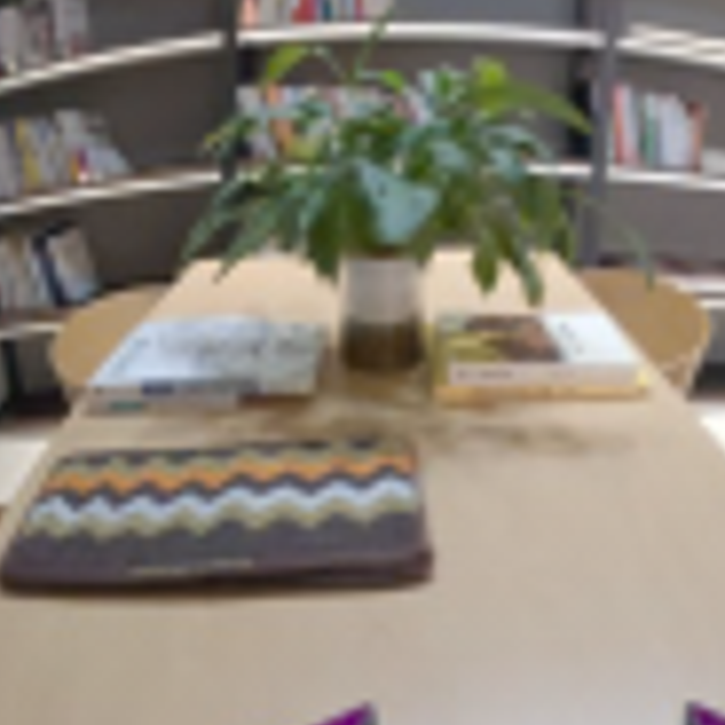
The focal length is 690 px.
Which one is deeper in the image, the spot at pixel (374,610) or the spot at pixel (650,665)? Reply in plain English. Comparing the spot at pixel (374,610) and the spot at pixel (650,665), the more distant object is the spot at pixel (374,610).
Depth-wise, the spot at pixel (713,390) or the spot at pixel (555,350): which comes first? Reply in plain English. When the spot at pixel (713,390) and the spot at pixel (555,350) are compared by distance to the camera, the closer is the spot at pixel (555,350).
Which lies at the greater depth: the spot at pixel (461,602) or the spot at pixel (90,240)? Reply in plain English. Seen from the camera, of the spot at pixel (461,602) and the spot at pixel (90,240) the further one is the spot at pixel (90,240).
